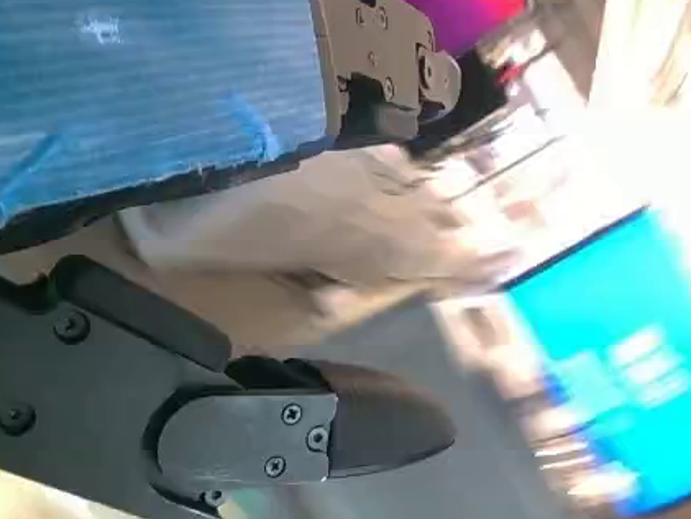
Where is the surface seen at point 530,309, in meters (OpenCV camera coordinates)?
(0.387, 0.105, 1.339)

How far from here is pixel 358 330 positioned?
1.118 metres

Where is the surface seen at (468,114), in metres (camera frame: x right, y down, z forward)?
(0.412, -0.484, 2.183)

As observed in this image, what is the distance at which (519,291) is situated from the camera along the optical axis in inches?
53.17

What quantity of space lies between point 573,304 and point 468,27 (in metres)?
0.959

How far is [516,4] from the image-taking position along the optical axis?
1.924 metres

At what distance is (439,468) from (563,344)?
0.413m

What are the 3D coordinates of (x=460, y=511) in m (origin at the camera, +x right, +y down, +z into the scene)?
(0.196, 0.430, 1.073)

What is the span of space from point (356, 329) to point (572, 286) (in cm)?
49.1

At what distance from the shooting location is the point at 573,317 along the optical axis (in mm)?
1315

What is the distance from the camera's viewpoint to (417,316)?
3.560 feet

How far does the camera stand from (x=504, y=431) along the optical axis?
106.4 cm

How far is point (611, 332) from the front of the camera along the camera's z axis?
51.04 inches

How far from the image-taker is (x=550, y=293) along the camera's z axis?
4.370 ft

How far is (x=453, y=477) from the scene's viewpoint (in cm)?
107.9
